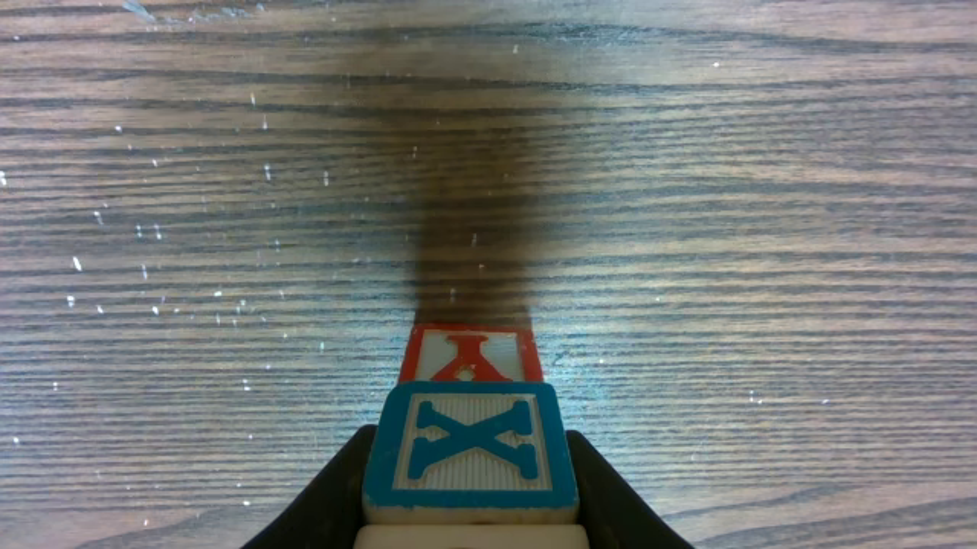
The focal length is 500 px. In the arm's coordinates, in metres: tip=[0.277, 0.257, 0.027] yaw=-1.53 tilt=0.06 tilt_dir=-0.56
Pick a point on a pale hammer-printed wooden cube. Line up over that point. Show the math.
Pale hammer-printed wooden cube: at (469, 465)
Where the gripper would land: (480, 357)
Offset right in the image ≈ -0.002 m
Offset up in the image ≈ 0.014 m, after correcting for the viewing angle (in raw pixels, the point is below the landing spot)
Image right, in the arm's axes = (cos(yaw), sin(yaw)) = (cos(-1.53), sin(-1.53)) = (0.041, -0.999)
Image up, in the arm's axes = (-sin(yaw), cos(yaw)) = (0.999, 0.041)
Move = offset right × image right + offset up × image up = -0.002 × (0.041, -0.999) + 0.014 × (0.999, 0.041) = (0.014, 0.003) m
New position = tip + move = (0.277, 0.257) + (0.014, 0.003) = (0.291, 0.260) m
Distance to move = √(0.014² + 0.003²) = 0.014 m
Lined up before the move (within 0.02 m)? 0.014 < 0.02, so yes
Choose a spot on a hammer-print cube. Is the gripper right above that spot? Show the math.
Hammer-print cube: at (455, 351)
Where the gripper would land: (480, 357)
Offset right in the image ≈ -0.006 m
Offset up in the image ≈ 0.010 m
Image right, in the arm's axes = (cos(yaw), sin(yaw)) = (cos(-1.53), sin(-1.53)) = (0.041, -0.999)
Image up, in the arm's axes = (-sin(yaw), cos(yaw)) = (0.999, 0.041)
Move = offset right × image right + offset up × image up = -0.006 × (0.041, -0.999) + 0.010 × (0.999, 0.041) = (0.010, 0.006) m
New position = tip + move = (0.277, 0.257) + (0.010, 0.006) = (0.287, 0.263) m
Distance to move = √(0.010² + 0.006²) = 0.012 m
Lined up (within 0.02 m)? 0.012 < 0.02, so yes
